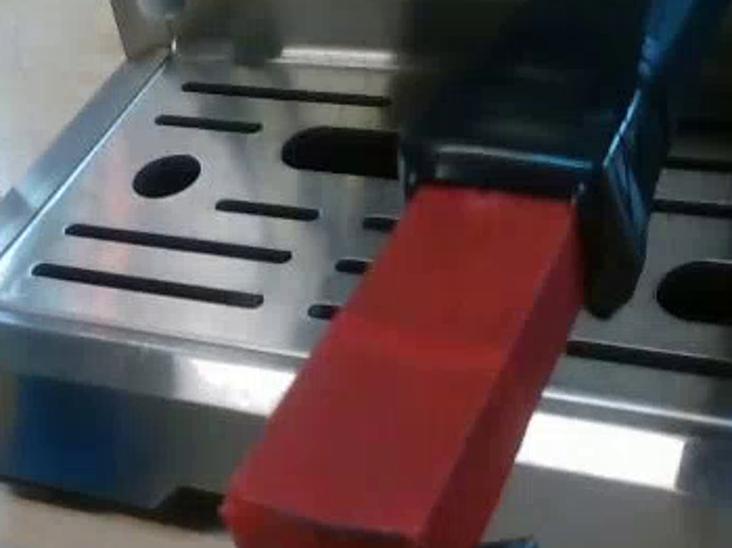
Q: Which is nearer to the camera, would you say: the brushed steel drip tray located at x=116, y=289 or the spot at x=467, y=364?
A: The spot at x=467, y=364.
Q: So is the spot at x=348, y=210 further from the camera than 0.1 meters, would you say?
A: Yes.
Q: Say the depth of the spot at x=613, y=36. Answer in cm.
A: 15.6 centimeters.
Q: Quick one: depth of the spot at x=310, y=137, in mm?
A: 347 millimeters.
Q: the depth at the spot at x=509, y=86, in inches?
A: 6.0 inches.
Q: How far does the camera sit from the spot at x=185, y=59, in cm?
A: 38.9 centimeters.
